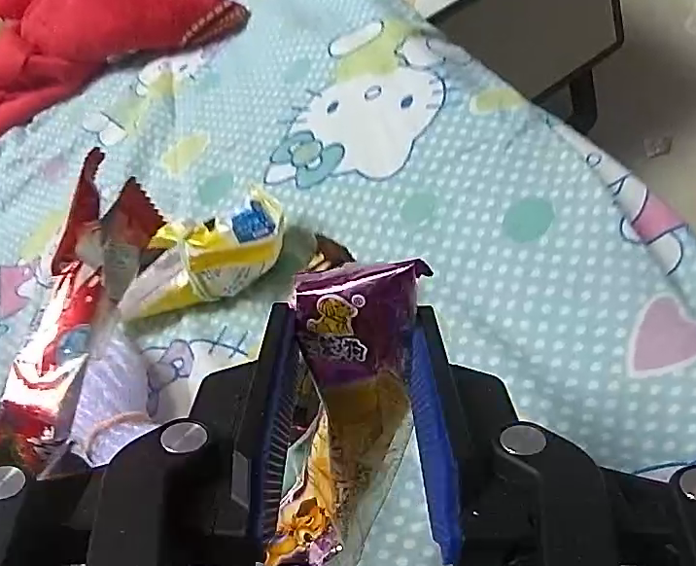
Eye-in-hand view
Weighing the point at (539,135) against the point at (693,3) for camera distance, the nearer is the point at (539,135).
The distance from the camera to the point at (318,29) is 346 millimeters.
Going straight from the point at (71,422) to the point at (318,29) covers 289 millimeters.
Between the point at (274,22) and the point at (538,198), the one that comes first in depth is the point at (538,198).
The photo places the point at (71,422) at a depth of 137 millimeters.
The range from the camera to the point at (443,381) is 94 millimeters.
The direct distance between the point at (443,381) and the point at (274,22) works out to 338 millimeters.
